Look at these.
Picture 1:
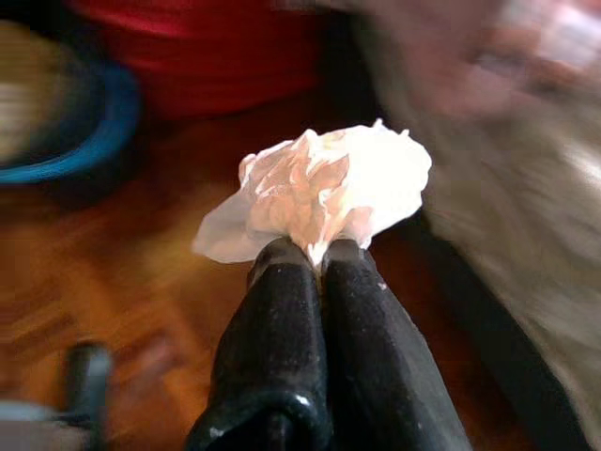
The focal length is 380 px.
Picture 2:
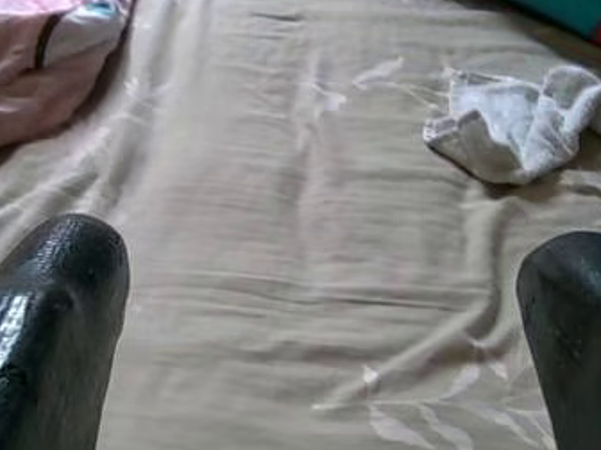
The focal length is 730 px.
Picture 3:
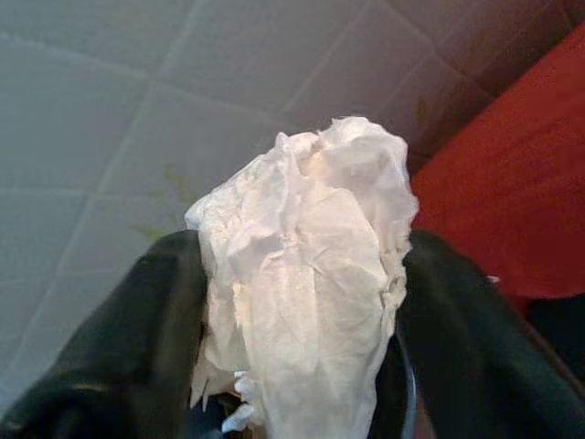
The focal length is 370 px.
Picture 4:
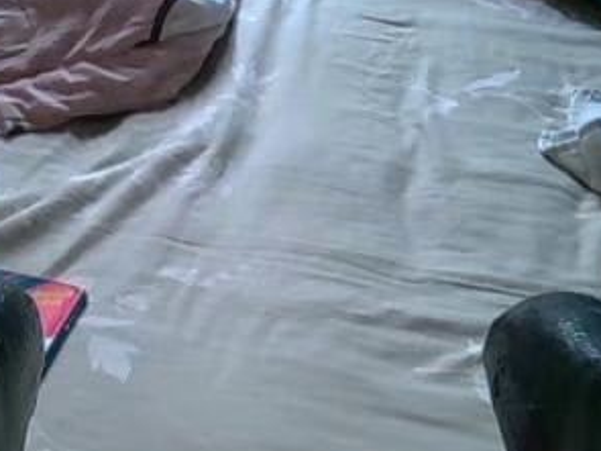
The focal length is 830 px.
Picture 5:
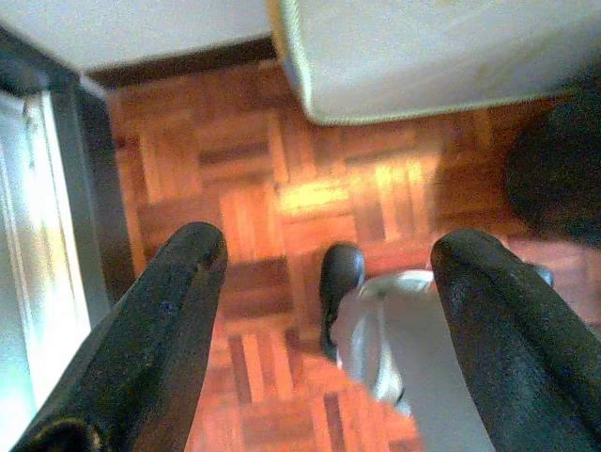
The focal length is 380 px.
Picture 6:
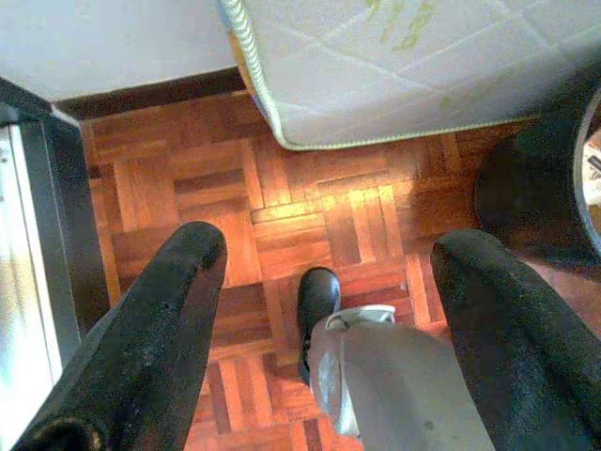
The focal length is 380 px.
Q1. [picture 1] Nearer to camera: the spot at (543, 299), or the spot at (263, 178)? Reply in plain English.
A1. The spot at (263, 178), by the look of it.

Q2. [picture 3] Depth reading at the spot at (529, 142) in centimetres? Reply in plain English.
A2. Estimated at 22.8 cm.

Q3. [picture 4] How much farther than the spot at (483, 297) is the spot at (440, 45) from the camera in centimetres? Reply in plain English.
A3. 30.3 cm.

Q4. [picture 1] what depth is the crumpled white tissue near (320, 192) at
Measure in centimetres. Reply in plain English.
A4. That's 9.3 cm.

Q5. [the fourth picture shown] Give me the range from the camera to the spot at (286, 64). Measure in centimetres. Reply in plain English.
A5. Roughly 84.9 cm.

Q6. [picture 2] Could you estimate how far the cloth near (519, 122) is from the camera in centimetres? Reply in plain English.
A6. It's roughly 66.2 cm from the lens.

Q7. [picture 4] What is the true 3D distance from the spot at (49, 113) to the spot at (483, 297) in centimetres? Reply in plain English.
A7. 40.8 cm or so.

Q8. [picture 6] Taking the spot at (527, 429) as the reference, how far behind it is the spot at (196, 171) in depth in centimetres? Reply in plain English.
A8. By about 60.0 cm.

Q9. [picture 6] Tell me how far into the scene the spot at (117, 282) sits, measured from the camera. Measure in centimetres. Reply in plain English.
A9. I'd say 67.0 cm.

